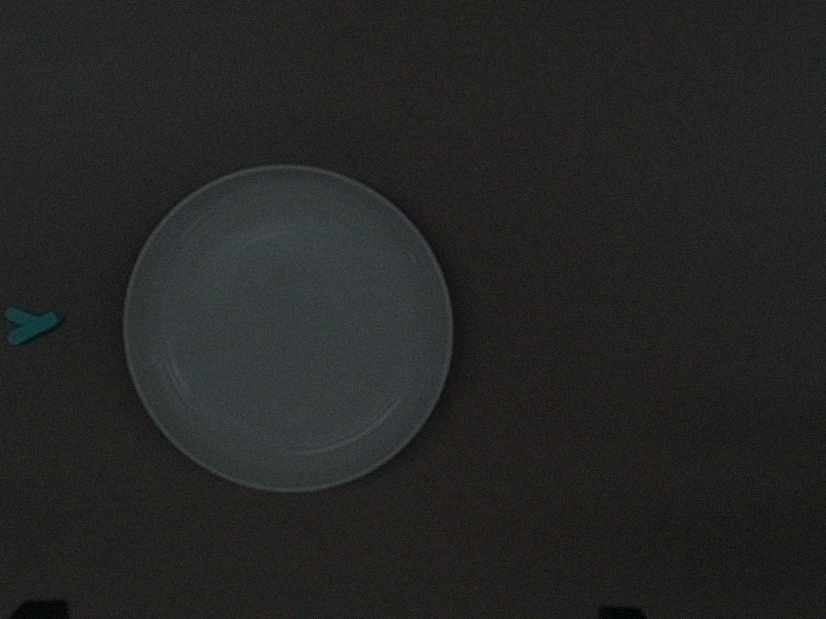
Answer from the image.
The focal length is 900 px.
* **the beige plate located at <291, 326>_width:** 20 centimetres
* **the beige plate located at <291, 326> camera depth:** 55 centimetres
